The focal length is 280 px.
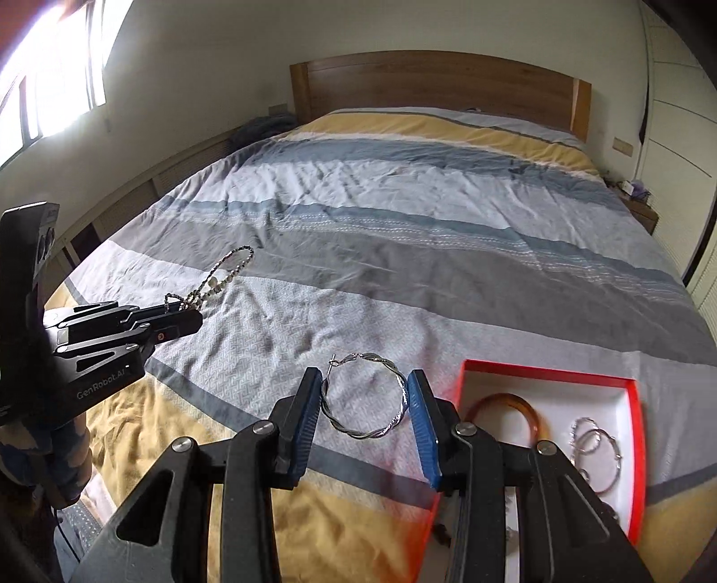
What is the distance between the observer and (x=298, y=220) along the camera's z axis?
20.16 inches

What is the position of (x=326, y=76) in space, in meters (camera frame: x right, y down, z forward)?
(-0.244, -1.448, 1.295)

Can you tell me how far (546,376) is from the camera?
0.700ft

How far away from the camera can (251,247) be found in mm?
456

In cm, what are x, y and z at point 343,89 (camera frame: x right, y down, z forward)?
(-13.7, -134.4, 133.5)

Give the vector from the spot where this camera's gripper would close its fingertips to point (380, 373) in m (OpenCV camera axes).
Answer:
(0.015, 0.031, 0.140)

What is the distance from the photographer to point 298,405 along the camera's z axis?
87mm

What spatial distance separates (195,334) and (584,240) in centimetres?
71.1

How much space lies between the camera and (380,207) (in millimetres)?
535

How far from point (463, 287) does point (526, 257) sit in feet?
0.492

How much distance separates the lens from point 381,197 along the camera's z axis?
570 mm

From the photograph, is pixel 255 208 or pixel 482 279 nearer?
pixel 482 279

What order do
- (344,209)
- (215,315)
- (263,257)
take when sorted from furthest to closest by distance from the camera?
(344,209) > (263,257) > (215,315)

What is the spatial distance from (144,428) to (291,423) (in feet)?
0.962

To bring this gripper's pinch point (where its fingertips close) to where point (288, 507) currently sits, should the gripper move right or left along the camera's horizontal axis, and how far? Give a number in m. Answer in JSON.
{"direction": "left", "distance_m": 0.065}

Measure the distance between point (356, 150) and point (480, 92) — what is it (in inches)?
37.40

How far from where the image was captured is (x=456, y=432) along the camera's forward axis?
0.071 metres

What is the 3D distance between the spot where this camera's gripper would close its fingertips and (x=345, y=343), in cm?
17.0

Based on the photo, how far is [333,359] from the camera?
0.285 meters

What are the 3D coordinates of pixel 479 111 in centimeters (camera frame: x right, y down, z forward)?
(63.2, -107.3, 115.4)

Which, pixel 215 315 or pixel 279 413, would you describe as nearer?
pixel 279 413

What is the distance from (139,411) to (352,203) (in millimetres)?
534

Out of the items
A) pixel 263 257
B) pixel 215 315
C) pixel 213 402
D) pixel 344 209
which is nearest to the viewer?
pixel 213 402

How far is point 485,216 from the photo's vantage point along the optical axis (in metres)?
0.493

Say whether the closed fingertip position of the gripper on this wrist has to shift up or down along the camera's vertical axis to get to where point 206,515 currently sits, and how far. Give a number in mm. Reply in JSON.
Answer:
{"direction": "down", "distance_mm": 17}

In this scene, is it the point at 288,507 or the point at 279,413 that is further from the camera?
the point at 288,507

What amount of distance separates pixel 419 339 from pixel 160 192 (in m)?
1.709
